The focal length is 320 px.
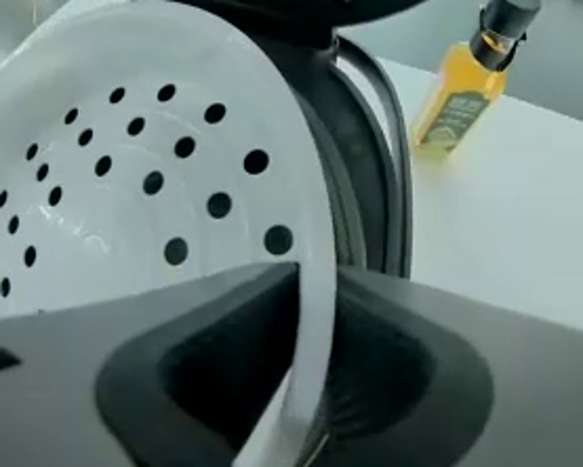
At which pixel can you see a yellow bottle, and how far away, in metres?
(468, 91), 0.219 metres

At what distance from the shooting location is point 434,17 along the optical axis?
129.5cm

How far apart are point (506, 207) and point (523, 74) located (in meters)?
1.452

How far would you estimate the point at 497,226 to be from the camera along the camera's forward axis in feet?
1.080

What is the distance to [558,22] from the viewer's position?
124.9cm

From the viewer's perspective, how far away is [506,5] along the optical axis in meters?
0.142

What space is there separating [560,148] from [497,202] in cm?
13.7

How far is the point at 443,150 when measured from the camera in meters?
0.319

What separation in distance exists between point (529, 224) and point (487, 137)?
0.117 metres

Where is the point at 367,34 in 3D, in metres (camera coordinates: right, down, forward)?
(0.378, -0.956, 1.312)

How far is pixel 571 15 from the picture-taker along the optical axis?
1.250 m

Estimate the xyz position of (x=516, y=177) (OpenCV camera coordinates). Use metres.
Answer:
(0.272, -0.049, 0.334)

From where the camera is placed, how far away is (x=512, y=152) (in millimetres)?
338

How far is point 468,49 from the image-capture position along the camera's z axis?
0.200 m
